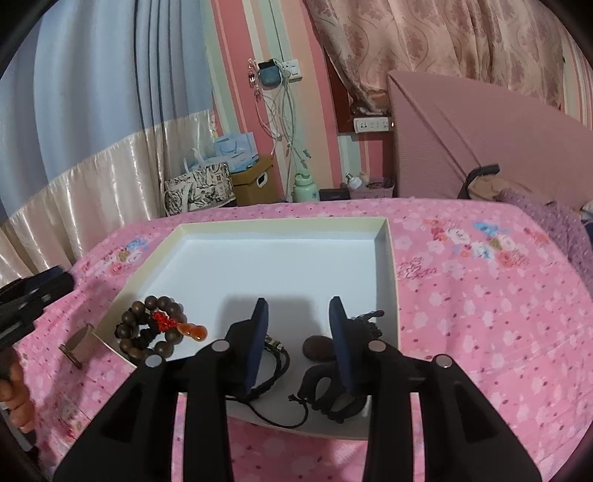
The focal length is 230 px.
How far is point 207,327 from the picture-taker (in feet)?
0.73

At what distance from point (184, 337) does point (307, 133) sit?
932mm

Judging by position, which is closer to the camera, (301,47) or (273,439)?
(273,439)

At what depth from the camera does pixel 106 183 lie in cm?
48.3

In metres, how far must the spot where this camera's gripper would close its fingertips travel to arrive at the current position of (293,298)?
0.11

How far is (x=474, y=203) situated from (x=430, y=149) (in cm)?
52.3

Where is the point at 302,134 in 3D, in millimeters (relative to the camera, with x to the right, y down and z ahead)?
(25, -476, 925)

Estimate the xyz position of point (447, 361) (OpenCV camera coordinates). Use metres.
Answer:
(0.055, 0.043, 0.061)

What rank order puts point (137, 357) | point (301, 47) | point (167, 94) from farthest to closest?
point (301, 47)
point (167, 94)
point (137, 357)

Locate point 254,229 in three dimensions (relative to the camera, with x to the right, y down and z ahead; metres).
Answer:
(-0.063, -0.020, 0.329)

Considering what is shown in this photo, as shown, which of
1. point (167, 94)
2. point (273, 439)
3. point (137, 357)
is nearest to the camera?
point (273, 439)

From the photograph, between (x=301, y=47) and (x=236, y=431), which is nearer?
(x=236, y=431)

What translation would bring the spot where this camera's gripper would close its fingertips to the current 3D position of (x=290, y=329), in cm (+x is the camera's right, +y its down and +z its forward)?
(-0.7, 4.5, 7.8)

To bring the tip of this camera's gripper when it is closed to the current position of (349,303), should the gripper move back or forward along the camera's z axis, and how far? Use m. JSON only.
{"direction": "forward", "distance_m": 0.090}

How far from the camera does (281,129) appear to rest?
36.77 inches

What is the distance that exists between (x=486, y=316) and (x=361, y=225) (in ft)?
0.62

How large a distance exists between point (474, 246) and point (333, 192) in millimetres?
839

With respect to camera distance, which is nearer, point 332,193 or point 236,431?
point 236,431

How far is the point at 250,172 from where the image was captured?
2.750ft

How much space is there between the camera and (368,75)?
72.0 centimetres

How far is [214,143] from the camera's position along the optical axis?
38.65 inches

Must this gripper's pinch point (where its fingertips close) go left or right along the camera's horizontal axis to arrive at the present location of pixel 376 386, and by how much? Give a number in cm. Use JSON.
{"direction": "right", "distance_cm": 2.4}

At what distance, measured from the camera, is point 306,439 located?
0.397 feet

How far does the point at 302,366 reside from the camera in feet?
0.57

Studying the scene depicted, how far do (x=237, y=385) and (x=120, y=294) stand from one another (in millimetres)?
284

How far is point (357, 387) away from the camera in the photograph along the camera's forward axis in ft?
0.20

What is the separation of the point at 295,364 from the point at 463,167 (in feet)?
3.10
